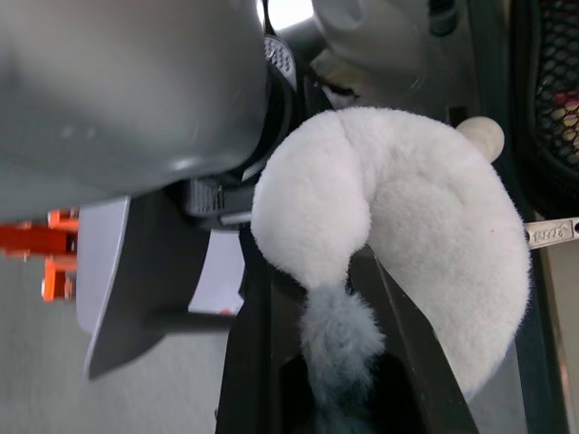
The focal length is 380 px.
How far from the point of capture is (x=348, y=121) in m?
0.096

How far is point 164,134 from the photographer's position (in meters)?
0.133

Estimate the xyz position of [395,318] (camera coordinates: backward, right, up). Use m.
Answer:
(-0.066, 0.018, -0.018)

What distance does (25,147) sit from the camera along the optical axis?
0.108 meters

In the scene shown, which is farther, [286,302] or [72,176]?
[72,176]

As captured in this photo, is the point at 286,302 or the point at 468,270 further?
the point at 468,270

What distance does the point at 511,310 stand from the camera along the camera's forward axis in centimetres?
9.0

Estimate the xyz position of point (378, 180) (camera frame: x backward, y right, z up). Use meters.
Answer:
(-0.098, 0.023, 0.009)

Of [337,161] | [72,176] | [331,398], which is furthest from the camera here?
[72,176]

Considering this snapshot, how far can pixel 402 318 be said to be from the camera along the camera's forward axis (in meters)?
0.066

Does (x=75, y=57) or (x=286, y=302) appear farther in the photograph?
(x=75, y=57)

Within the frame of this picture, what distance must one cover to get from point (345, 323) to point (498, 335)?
0.159 feet

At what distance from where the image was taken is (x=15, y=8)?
85 millimetres

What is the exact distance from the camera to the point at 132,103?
0.118 meters

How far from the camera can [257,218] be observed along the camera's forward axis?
7.9cm

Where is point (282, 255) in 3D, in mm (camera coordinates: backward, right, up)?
(-72, -1, -7)

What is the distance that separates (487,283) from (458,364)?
0.066 ft

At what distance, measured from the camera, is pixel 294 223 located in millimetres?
73

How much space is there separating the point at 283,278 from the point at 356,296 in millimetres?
13

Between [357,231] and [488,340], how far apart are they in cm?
4.3

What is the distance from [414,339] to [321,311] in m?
0.017

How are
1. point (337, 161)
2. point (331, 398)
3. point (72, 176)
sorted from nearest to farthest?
point (331, 398) < point (337, 161) < point (72, 176)

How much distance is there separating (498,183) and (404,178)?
2.6cm
